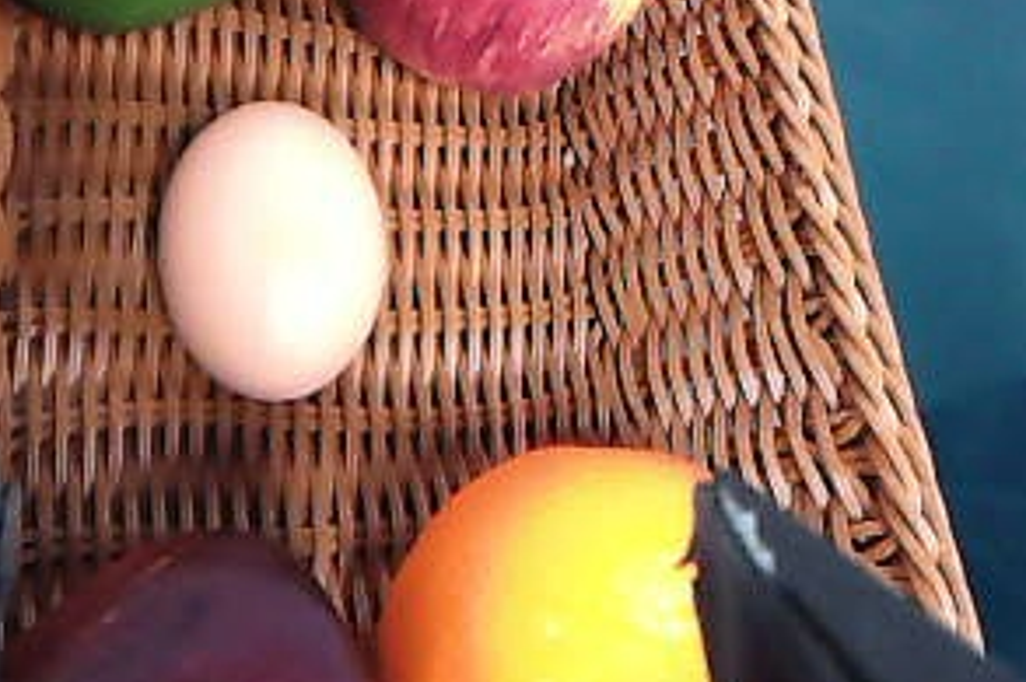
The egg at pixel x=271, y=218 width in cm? 4.3 cm
